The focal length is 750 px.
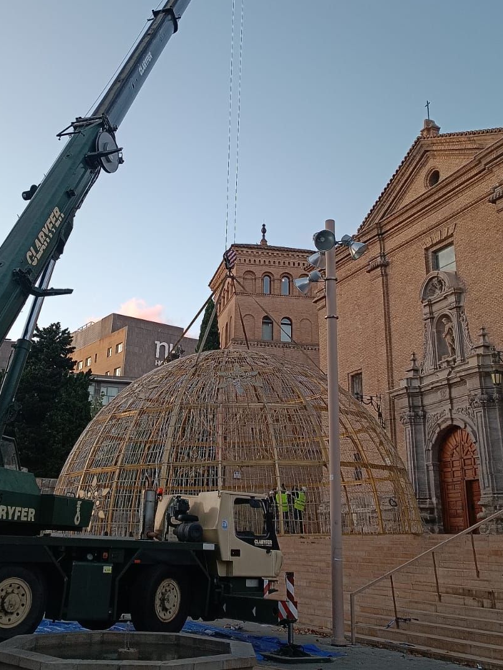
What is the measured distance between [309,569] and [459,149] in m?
17.1

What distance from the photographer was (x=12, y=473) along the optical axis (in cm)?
1038

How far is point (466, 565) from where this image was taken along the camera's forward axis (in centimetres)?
1623

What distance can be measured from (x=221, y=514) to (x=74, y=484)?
894 cm

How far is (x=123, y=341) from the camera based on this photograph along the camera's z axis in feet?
243

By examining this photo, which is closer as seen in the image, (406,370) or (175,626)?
(175,626)

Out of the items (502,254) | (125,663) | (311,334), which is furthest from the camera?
(311,334)

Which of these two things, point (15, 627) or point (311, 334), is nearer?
point (15, 627)

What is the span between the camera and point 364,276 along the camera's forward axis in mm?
32898

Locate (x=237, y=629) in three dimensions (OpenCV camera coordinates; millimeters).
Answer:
(-267, 5311, 13870)

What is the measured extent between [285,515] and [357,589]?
22.5ft

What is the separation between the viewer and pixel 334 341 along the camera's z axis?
44.2ft

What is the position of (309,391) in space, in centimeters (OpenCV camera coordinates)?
(156, 150, 2021)

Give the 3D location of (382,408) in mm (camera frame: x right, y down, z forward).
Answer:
(5179, 2900, 29988)

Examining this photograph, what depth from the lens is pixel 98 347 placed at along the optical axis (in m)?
78.5

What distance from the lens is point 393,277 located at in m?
31.0

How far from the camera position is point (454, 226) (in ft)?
90.4

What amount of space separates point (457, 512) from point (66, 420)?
16345 mm

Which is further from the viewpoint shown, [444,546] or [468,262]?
[468,262]

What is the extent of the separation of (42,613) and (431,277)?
69.3 ft

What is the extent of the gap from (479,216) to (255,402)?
12.0 meters

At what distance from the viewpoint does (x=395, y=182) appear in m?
31.4

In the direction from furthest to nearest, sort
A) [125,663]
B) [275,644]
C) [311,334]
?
[311,334] → [275,644] → [125,663]
